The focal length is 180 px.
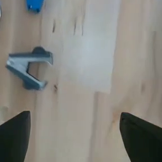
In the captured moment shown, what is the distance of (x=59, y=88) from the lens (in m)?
0.235

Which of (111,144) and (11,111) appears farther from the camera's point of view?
(111,144)

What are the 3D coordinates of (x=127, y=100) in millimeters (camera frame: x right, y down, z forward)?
(62, 26, 255)

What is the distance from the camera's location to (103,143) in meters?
0.252

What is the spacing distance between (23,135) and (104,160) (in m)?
0.195

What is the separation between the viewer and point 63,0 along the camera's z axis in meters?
0.230

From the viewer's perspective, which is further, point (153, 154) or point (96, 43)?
point (96, 43)

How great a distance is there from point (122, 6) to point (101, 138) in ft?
0.577

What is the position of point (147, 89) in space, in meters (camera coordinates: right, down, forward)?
(0.089, 0.012, 0.260)

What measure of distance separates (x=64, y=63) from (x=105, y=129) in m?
0.105

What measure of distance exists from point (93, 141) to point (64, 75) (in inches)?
3.87

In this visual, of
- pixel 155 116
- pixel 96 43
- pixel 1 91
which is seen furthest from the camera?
pixel 155 116

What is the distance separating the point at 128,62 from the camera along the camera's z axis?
0.826 ft

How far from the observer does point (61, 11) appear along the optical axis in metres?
0.230

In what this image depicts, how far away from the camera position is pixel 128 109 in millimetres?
256

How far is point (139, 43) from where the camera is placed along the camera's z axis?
25.3cm

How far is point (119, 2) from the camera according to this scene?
24.4cm
